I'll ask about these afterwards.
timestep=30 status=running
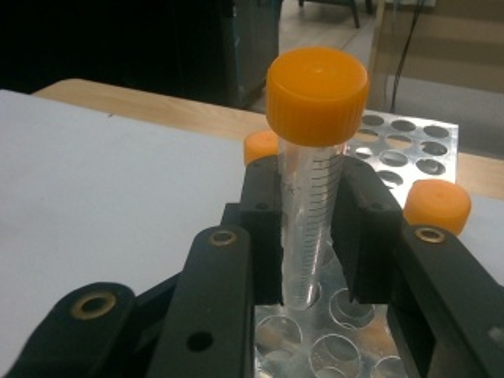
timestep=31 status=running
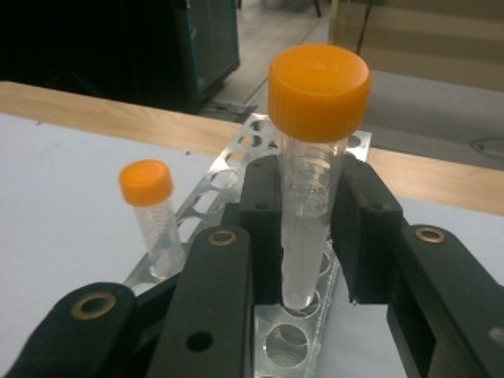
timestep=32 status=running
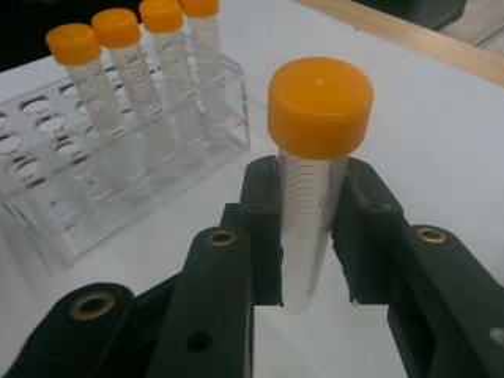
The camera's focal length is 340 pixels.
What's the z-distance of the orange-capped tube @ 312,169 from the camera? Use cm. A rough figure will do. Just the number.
7
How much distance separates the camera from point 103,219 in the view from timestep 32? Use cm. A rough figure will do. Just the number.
23
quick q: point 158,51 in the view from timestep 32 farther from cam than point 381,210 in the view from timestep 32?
yes
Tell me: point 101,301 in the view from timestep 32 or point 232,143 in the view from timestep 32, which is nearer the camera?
point 101,301 in the view from timestep 32
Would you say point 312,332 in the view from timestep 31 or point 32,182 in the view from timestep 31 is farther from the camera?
point 32,182 in the view from timestep 31
